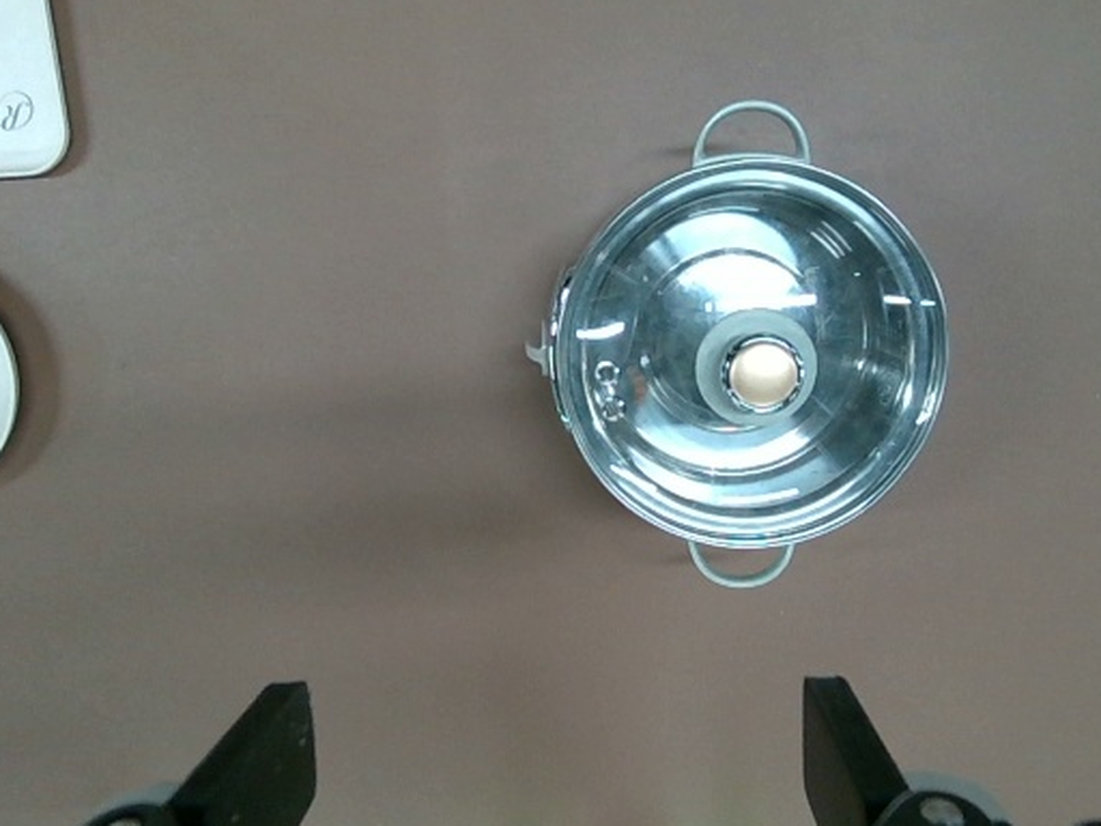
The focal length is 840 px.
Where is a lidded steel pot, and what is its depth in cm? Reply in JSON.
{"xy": [749, 368], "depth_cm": 46.1}
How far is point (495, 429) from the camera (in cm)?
65.7
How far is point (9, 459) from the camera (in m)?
0.666
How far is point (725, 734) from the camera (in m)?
0.695
